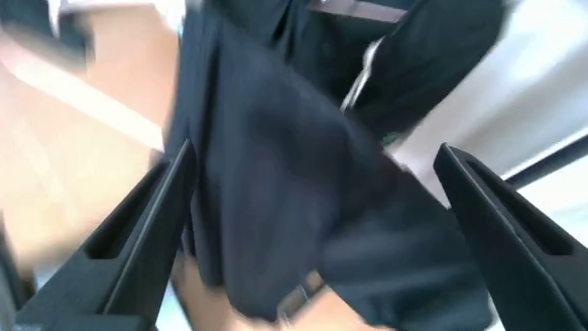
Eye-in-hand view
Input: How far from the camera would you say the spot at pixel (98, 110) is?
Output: 1242 mm.
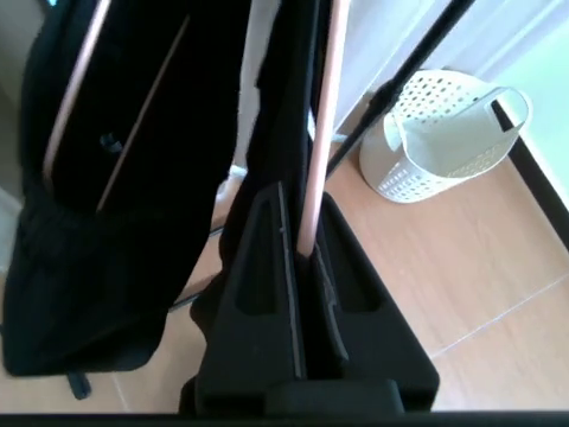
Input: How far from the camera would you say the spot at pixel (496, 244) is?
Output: 1475 mm.
